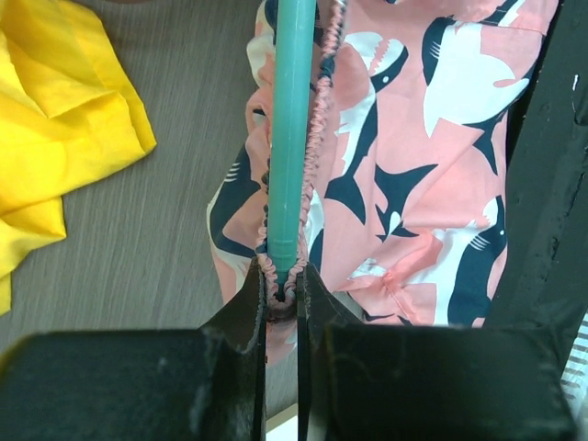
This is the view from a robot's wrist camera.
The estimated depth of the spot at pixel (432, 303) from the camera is 0.278 m.
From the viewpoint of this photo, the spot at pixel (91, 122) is 0.282 m away.
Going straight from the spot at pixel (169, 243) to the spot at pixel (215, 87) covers 0.141 m.
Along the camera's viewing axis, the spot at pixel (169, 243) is 0.318 m out.
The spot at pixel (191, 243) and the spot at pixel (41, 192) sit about 0.131 m from each other.
